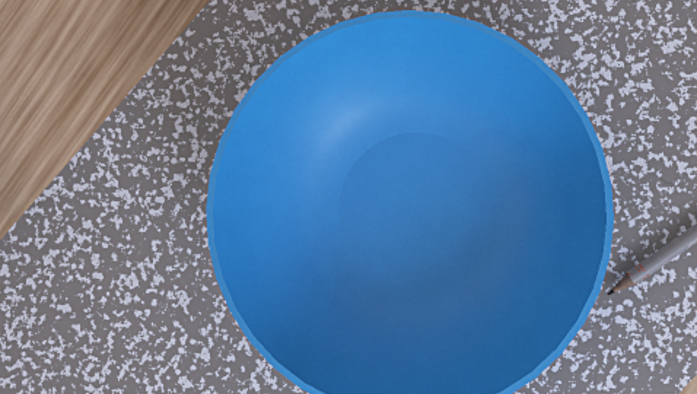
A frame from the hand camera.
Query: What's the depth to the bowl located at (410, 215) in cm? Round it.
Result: roughly 43 cm
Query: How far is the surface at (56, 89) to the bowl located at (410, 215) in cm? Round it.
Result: roughly 19 cm
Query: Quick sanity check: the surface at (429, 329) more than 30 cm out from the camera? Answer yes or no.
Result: yes
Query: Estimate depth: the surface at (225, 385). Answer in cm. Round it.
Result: roughly 46 cm
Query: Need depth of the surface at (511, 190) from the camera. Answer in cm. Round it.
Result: roughly 42 cm
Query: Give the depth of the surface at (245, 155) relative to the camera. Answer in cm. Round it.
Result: roughly 41 cm
